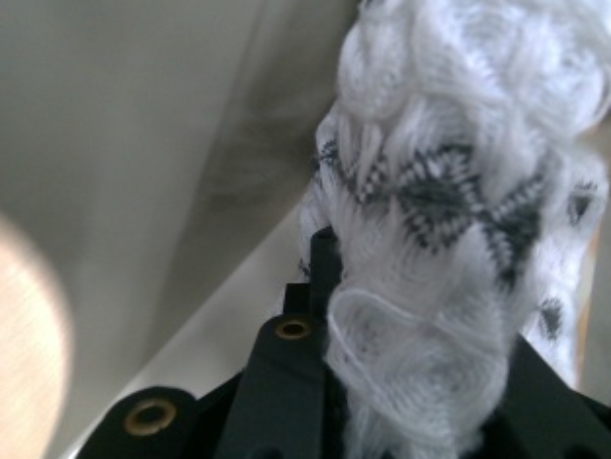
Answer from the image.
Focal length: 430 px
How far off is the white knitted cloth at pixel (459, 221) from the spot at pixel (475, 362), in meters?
0.019 meters.
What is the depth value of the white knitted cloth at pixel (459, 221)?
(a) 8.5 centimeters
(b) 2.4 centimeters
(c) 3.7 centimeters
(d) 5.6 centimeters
d
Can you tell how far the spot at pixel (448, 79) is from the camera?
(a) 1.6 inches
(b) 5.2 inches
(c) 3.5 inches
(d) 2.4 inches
d
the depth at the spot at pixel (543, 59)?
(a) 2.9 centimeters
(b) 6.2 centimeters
b
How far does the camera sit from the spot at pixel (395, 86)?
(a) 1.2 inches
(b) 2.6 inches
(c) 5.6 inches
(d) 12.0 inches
b
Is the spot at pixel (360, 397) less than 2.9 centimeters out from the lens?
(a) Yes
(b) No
b
